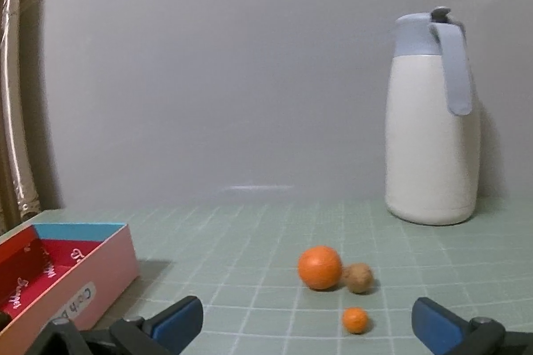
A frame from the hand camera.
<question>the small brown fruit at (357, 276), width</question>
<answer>0.025 m</answer>
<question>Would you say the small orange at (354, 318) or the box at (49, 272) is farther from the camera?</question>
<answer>The box</answer>
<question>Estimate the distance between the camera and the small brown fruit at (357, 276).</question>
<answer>0.273 m</answer>
